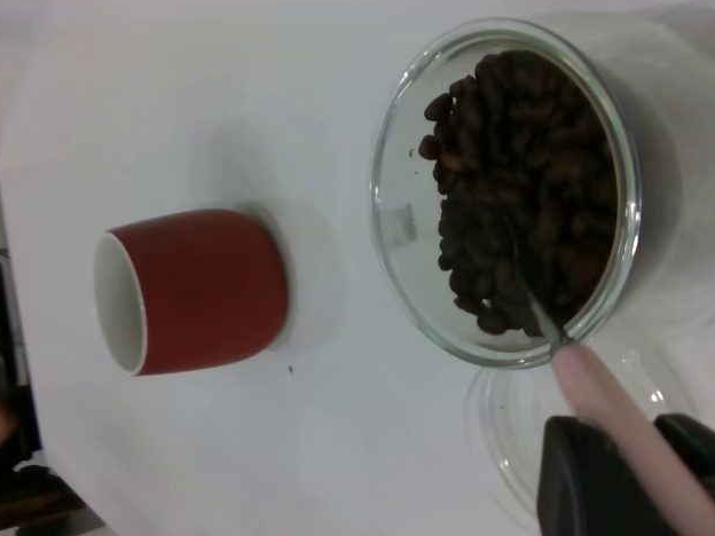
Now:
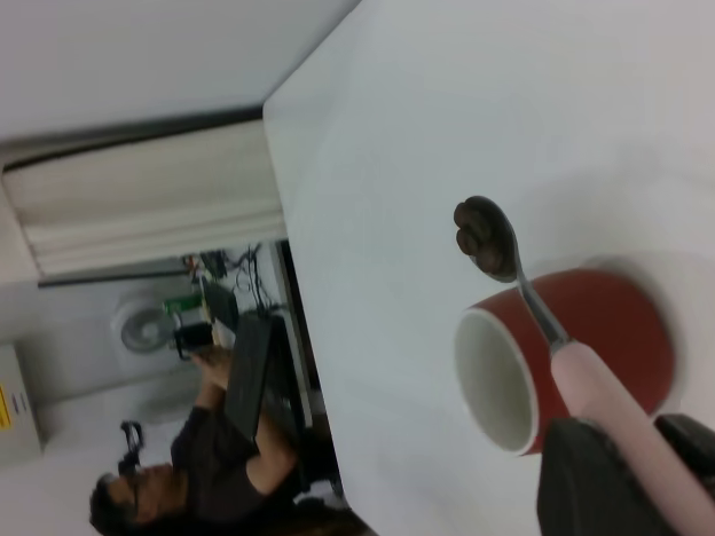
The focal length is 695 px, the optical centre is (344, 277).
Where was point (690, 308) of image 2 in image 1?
[300, 251]
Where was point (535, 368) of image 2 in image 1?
[149, 289]
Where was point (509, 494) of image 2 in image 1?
[172, 433]
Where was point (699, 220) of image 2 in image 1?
[308, 172]
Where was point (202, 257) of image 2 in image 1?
out of view
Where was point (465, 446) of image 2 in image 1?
[142, 389]
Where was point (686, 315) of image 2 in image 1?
[297, 258]
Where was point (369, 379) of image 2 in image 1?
[67, 326]
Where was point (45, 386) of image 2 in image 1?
out of view
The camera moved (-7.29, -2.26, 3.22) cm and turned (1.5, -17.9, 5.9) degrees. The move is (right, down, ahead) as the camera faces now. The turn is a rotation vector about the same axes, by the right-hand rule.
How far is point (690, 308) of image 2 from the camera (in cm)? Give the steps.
Same point in image 1: (300, 251)
Lens distortion: small
Without the rotation = (300, 251) rotated by (-1.5, 17.9, -5.9) degrees = (519, 262)
Disparity in x = 519 - 690 = -171 px
Pixels from centre = 519 - 344 = 175 px
Depth = (focal length · move right - pixels from centre · move ahead) / disparity = (695 · (-7.29) - 175 · 3.22) / (-171) = (-5066.55 - 563.5) / (-171) = -5630.05 / (-171) = 32.9 cm
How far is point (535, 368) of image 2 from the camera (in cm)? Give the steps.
Same point in image 1: (149, 289)
Lens distortion: small
Without the rotation = (149, 289) rotated by (-1.5, 17.9, -5.9) degrees = (374, 315)
Disparity in x = 374 - 535 = -161 px
Pixels from centre = 374 - 344 = 30 px
Depth = (focal length · move right - pixels from centre · move ahead) / disparity = (695 · (-7.29) - 30 · 3.22) / (-161) = (-5066.55 - 96.6) / (-161) = -5163.15 / (-161) = 32.1 cm
